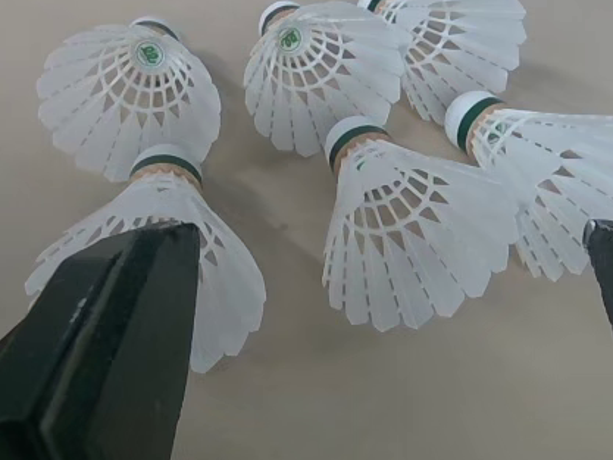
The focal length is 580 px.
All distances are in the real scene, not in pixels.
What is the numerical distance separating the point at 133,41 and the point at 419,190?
0.126m

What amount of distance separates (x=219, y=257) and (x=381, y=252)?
5.3cm

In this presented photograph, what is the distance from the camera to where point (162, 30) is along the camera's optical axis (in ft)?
0.882

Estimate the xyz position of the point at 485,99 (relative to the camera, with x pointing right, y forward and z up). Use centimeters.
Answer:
(7.3, 22.7, 5.3)

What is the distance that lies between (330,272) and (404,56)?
0.333 feet

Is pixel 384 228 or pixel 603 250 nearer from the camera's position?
pixel 603 250

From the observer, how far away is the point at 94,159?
0.222 meters

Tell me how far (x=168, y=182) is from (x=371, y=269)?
0.072 metres

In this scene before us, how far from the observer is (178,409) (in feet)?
0.283

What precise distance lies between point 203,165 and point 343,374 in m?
0.106

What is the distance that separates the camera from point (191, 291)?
0.097 metres

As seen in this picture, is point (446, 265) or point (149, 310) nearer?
point (149, 310)

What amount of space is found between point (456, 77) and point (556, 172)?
73mm

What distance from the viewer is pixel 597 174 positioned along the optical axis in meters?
0.187

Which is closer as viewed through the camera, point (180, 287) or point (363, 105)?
point (180, 287)

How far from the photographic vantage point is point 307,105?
23.9 centimetres

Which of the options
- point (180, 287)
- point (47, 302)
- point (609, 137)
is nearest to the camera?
point (47, 302)

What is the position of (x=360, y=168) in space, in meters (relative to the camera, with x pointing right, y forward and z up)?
(0.019, 0.196, 0.021)

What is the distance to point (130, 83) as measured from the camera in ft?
0.726

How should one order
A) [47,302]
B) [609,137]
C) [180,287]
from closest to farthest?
[47,302], [180,287], [609,137]

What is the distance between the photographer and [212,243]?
0.181m

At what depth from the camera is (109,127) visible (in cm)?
22.2

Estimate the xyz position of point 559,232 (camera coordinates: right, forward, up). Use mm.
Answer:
(86, 191, -1)
